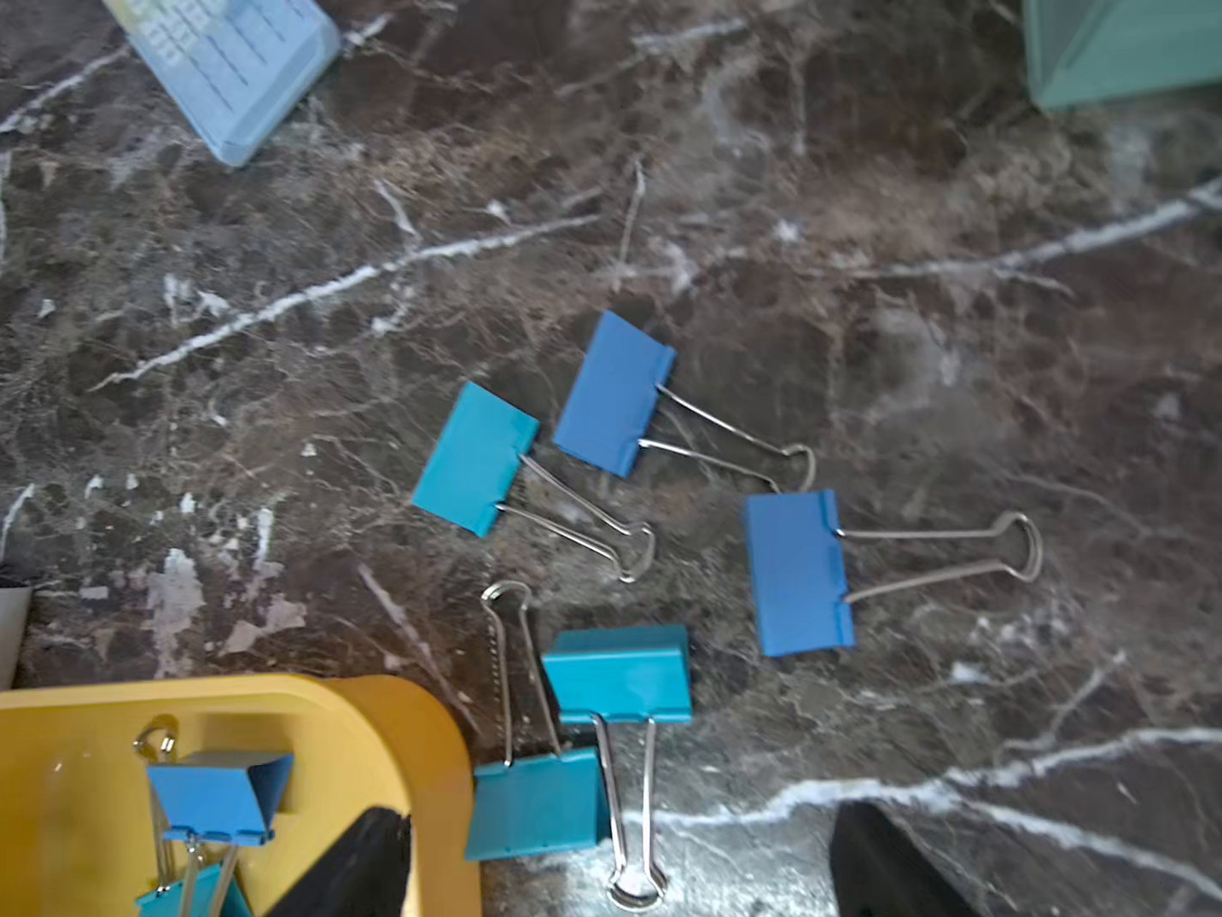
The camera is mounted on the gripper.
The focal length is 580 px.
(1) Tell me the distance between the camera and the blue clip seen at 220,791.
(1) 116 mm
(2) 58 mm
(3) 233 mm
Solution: (3)
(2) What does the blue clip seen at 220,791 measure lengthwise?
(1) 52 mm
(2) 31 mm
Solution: (1)
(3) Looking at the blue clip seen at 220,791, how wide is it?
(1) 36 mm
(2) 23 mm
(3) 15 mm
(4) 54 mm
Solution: (1)
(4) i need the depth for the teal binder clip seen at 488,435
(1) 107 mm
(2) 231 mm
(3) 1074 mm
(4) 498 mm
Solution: (2)
